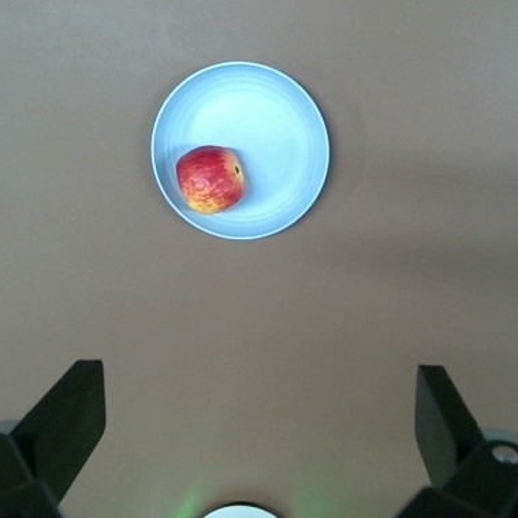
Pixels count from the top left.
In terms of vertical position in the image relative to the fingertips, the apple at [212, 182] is further up.
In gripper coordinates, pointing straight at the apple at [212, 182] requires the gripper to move up.
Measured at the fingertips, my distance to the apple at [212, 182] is 40 cm.
